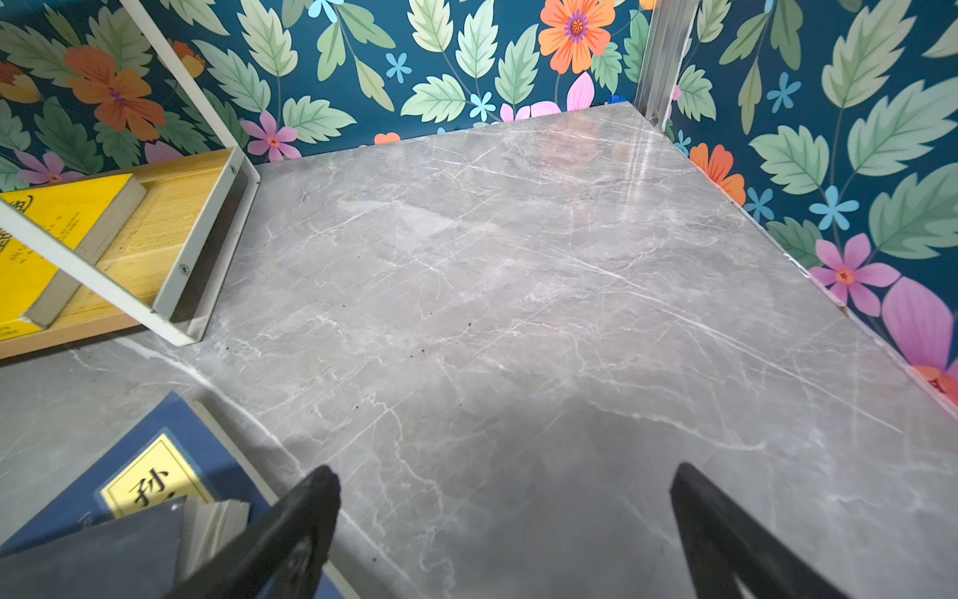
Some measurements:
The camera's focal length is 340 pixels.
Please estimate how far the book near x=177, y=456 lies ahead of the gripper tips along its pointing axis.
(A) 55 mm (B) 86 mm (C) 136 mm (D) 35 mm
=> (A) 55 mm
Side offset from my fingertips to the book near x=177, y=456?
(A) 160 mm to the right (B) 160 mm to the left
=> (B) 160 mm to the left
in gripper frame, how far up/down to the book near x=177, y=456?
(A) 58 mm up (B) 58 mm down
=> (B) 58 mm down
